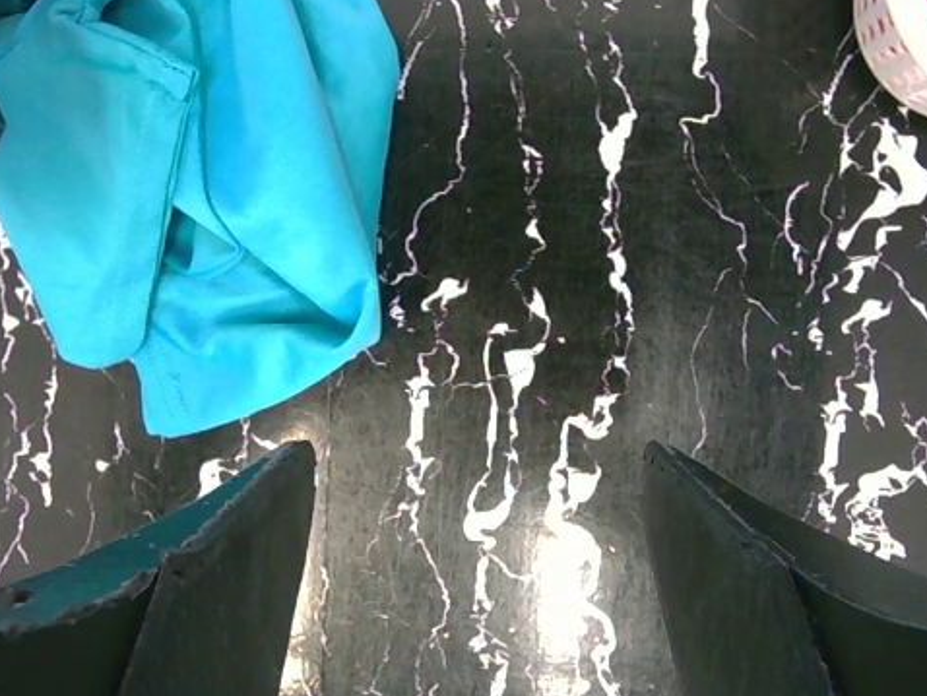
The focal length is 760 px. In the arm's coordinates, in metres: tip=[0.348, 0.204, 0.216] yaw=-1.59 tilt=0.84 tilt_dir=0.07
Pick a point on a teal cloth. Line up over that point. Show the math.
Teal cloth: pixel (192, 84)
Where the gripper would land: (522, 389)
Gap right in the picture: about -0.120 m
Gap up in the picture: about 0.121 m
Picture right, in the arm's axes = (cos(yaw), sin(yaw)) = (cos(-1.59), sin(-1.59)) = (-0.019, -1.000)
Picture up, in the arm's axes = (-sin(yaw), cos(yaw)) = (1.000, -0.019)
Move = gap right * picture right + gap up * picture up = -0.120 * (-0.019, -1.000) + 0.121 * (1.000, -0.019) = (0.123, 0.118) m
Goal = tip + move = (0.348, 0.204) + (0.123, 0.118) = (0.471, 0.322) m
Distance to move = sqrt(0.123^2 + 0.118^2) = 0.170 m
Already lined up (within 0.02 m)? 0.170 >= 0.02, so no
